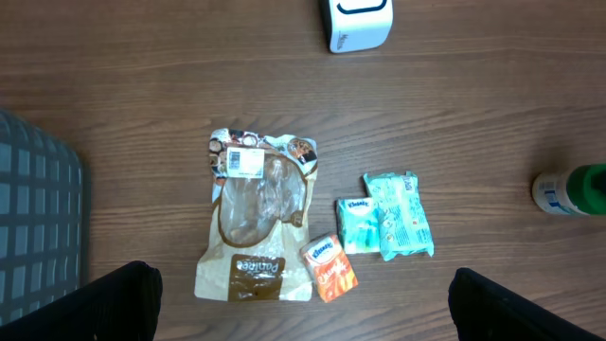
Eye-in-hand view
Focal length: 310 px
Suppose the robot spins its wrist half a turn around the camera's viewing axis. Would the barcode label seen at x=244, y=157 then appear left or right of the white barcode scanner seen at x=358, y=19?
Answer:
right
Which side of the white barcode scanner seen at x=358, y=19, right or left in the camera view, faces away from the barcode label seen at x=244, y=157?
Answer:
right
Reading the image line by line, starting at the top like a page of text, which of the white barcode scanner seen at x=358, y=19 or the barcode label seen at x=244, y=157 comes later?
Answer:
the barcode label
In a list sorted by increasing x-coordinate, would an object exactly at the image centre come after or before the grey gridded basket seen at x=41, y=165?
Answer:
after
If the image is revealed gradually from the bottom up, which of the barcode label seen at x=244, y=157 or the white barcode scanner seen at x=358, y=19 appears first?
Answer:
the barcode label
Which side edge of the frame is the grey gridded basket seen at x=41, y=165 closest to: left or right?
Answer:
left
